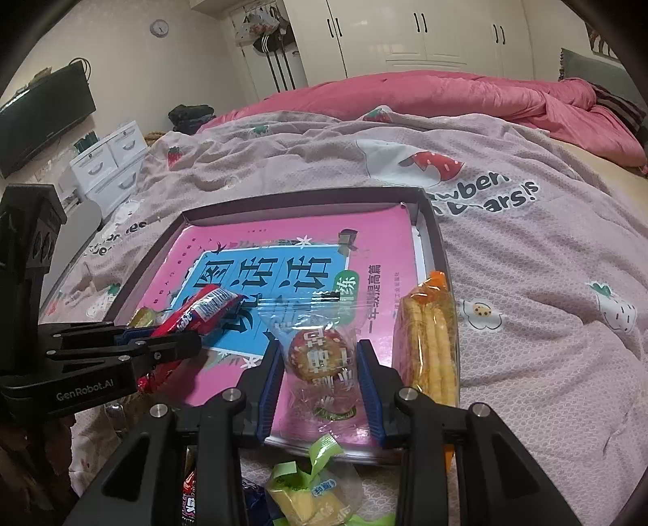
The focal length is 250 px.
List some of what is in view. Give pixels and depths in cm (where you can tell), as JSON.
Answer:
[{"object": "strawberry blanket", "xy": [546, 263]}, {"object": "round red-printed snack", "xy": [318, 357], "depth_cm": 11.3}]

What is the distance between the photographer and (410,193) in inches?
8.77

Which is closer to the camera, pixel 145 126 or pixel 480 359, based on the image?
pixel 480 359

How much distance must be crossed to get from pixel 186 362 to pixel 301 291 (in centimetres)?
11.2

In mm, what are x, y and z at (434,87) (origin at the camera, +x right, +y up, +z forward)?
(299, 516, 450)

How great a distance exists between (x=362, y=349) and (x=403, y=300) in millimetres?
37

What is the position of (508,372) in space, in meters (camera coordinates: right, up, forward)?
(0.116, -0.055, 0.114)

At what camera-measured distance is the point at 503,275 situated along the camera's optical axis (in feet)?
0.516

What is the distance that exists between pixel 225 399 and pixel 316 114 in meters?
0.613

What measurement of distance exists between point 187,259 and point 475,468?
0.312 metres

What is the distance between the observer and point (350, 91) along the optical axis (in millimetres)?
507

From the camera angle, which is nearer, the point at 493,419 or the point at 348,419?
the point at 493,419

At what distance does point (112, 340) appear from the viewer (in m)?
0.137

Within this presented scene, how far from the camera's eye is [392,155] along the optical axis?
0.941 feet

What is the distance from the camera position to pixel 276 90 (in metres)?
2.455

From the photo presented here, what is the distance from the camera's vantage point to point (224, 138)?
0.491 meters

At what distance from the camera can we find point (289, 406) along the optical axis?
136mm

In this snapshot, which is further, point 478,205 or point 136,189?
point 136,189
